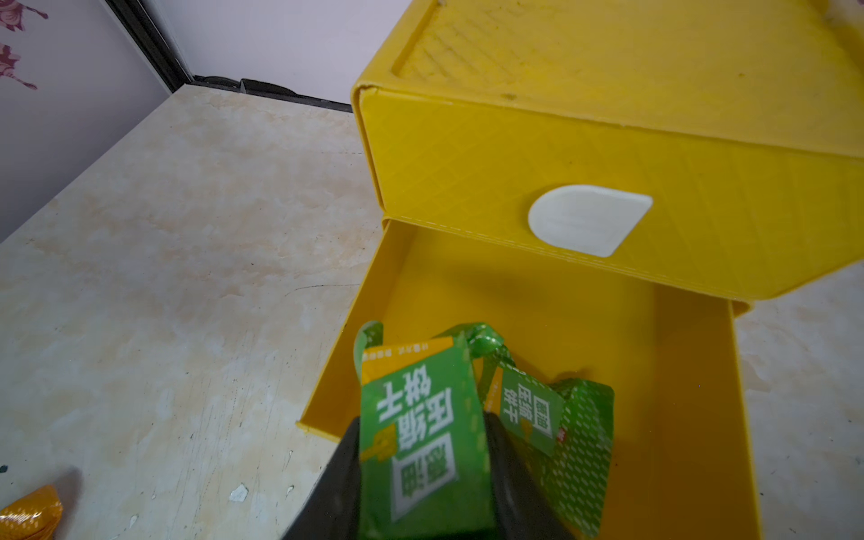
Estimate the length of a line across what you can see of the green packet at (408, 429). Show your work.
Physical size ≈ 3.2 cm
Opposite edges: (360, 431), (484, 428)
Size in the image = √((484 - 360)² + (431 - 428)²) = 124 px
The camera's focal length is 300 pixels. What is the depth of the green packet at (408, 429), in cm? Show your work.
Distance from the camera = focal length × physical size / size in the image = 300 × 3.2 / 124 = 7.7 cm
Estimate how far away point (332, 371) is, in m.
0.154
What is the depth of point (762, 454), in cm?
23.5
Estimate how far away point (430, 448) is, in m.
0.075
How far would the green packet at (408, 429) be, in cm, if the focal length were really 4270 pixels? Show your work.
Distance from the camera = focal length × physical size / size in the image = 4270 × 3.2 / 124 = 110.2 cm
